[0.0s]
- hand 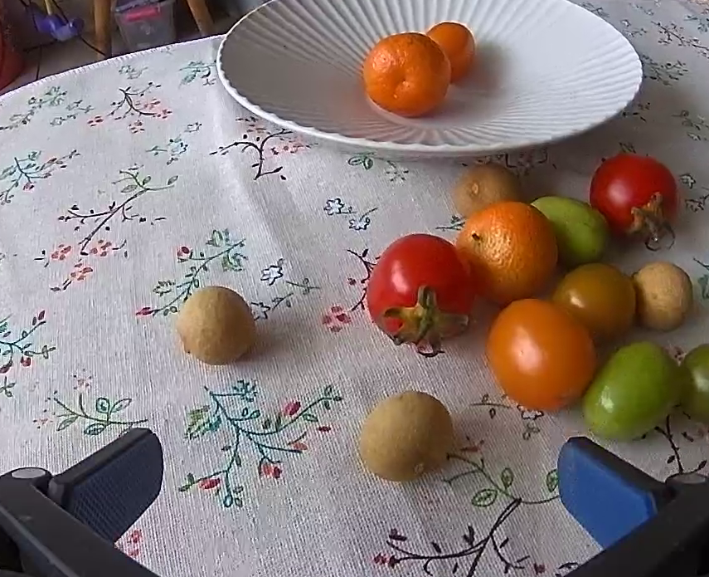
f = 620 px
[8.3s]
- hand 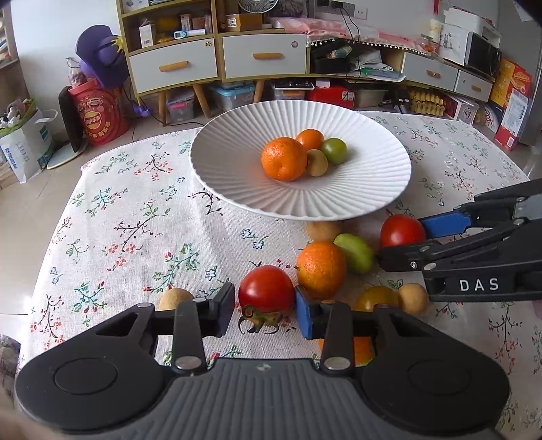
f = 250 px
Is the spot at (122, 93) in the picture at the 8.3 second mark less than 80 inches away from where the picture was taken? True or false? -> True.
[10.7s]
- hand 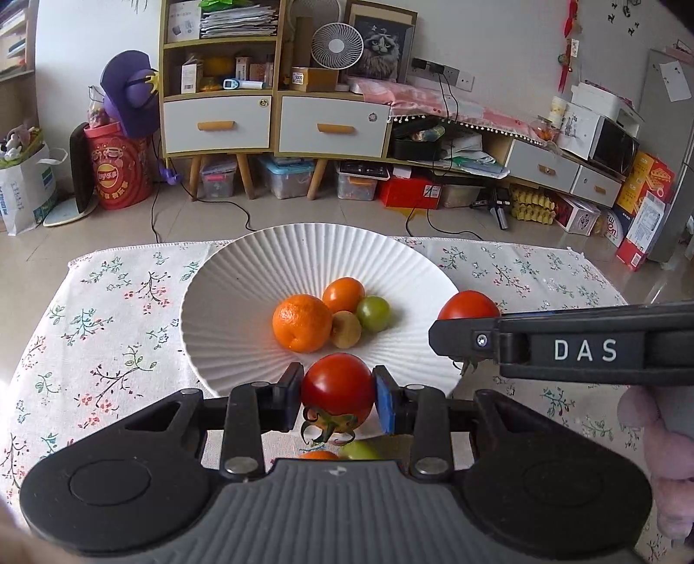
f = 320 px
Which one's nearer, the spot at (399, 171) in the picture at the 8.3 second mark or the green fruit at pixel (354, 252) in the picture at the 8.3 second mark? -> The green fruit at pixel (354, 252) in the picture at the 8.3 second mark.
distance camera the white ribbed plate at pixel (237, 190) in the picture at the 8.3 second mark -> 7.5 inches.
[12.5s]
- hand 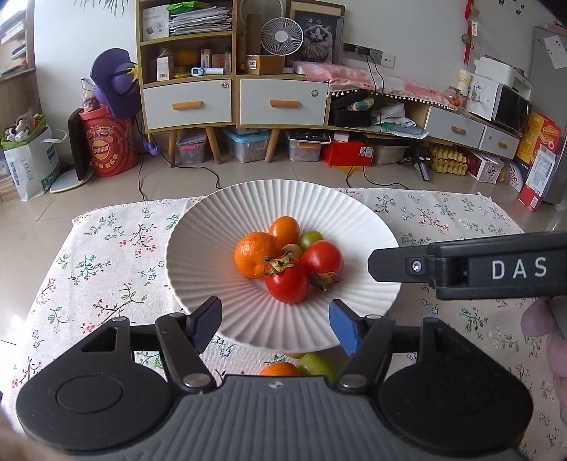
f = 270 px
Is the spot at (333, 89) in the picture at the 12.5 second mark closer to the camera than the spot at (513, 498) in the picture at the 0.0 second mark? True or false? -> False.
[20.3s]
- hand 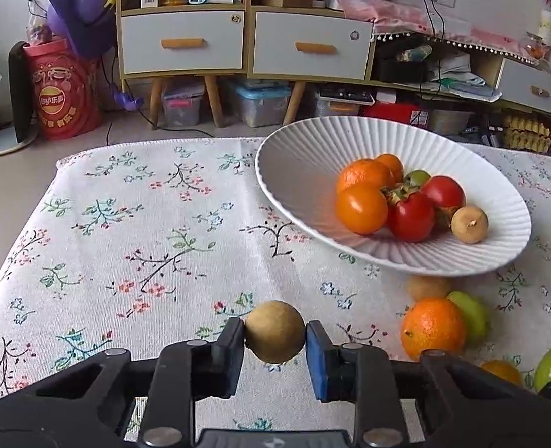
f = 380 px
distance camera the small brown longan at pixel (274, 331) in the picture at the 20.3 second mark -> 5.2 inches.
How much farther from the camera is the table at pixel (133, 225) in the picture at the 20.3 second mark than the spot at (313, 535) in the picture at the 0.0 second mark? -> 3.8 inches.
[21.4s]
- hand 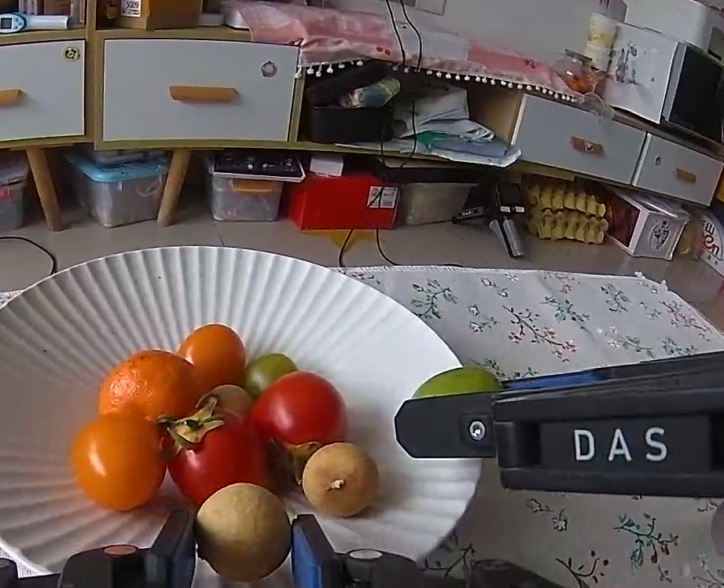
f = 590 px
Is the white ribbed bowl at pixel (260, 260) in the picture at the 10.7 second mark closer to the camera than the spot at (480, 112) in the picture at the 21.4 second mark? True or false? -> True.
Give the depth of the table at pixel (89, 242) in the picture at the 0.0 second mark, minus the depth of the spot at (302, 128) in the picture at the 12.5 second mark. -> -31.0 inches.
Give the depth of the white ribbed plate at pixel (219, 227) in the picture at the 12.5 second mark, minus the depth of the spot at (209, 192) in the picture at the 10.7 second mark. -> -31.6 inches.
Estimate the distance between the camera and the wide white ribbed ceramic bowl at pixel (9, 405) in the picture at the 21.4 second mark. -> 7.4 inches.
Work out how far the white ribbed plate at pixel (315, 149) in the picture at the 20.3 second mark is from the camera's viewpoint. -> 12.0 inches.
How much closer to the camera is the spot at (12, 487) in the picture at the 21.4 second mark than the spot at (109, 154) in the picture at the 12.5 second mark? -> 32.5 inches.
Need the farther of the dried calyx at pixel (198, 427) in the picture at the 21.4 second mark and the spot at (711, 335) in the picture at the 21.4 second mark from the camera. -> The spot at (711, 335) in the picture at the 21.4 second mark.
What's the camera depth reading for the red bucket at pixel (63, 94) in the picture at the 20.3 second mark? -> 39.8 inches.
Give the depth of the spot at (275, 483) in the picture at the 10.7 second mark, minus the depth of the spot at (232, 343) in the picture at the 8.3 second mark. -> -3.8 inches.
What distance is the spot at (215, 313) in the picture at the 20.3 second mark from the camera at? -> 8.0 inches.
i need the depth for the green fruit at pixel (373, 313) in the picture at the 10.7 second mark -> 9.3 inches.
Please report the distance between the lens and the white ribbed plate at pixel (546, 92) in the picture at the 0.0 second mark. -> 11.4 inches.
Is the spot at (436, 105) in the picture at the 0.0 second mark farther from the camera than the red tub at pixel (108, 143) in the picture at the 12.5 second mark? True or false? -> False.
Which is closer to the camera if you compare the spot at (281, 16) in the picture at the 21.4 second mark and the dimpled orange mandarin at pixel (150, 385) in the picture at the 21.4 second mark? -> The dimpled orange mandarin at pixel (150, 385) in the picture at the 21.4 second mark.
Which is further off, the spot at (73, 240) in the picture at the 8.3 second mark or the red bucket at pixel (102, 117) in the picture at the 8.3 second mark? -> The red bucket at pixel (102, 117) in the picture at the 8.3 second mark.
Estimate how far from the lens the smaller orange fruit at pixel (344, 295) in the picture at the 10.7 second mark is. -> 9.7 inches.
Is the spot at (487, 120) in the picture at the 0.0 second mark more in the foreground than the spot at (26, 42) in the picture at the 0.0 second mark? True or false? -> True.
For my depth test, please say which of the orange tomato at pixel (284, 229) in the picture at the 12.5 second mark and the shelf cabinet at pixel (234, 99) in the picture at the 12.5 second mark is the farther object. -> The shelf cabinet.
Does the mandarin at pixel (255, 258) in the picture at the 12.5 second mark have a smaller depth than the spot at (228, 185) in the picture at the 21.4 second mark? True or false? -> True.
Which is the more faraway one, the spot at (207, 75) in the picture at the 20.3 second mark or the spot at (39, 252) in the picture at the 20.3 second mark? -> The spot at (207, 75) in the picture at the 20.3 second mark.
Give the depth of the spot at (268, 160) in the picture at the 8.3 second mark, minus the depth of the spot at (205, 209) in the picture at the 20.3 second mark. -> -2.5 inches.
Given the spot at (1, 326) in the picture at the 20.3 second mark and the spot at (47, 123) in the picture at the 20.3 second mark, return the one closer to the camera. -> The spot at (1, 326) in the picture at the 20.3 second mark.
